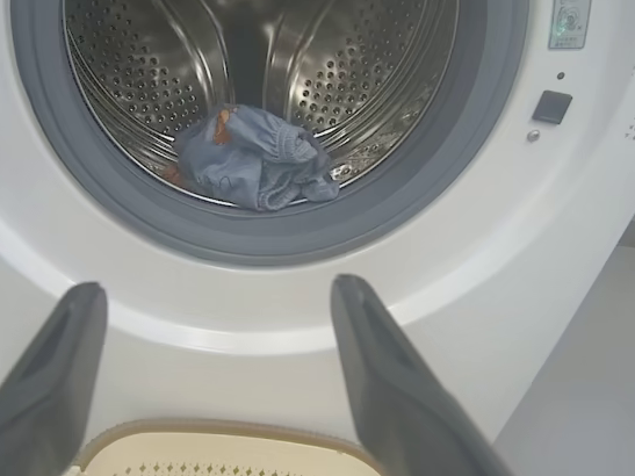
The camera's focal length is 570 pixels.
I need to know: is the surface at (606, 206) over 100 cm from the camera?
no
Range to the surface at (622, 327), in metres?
1.064
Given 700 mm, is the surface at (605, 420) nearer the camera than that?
no
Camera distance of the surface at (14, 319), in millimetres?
405
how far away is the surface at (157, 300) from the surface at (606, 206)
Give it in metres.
0.339
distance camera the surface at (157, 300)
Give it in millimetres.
437
